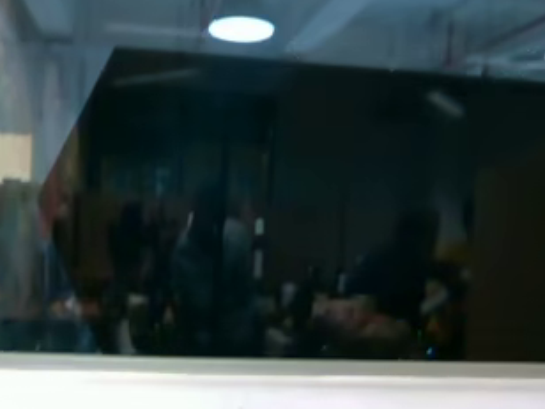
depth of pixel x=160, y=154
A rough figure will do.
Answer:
about 31 inches
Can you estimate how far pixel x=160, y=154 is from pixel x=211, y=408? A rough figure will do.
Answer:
about 14 inches
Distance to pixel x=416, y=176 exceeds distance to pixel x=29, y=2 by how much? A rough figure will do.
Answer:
about 6 inches
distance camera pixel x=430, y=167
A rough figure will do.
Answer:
about 35 inches
